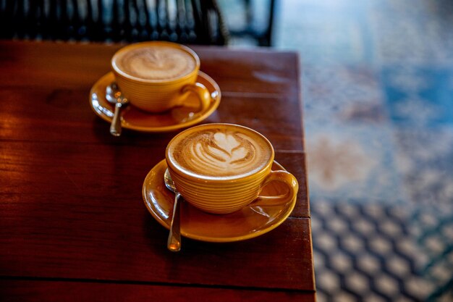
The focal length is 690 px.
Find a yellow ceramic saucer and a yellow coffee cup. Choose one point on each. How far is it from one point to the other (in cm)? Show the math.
Yellow ceramic saucer: at (214, 221), depth ≈ 66.0 cm
Yellow coffee cup: at (225, 167), depth ≈ 64.6 cm
Difference across the image ≈ 5.3 cm
Depth difference = 66.0 − 64.6 = 1.4 cm
Straight-line distance = √(difference across the image² + depth difference²) = √(5.3² + 1.4²) = 5.5 cm
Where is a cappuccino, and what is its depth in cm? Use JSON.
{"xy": [221, 152], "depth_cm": 66.7}
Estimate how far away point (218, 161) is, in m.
0.653
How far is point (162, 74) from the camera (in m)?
0.825
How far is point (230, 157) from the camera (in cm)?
66.1
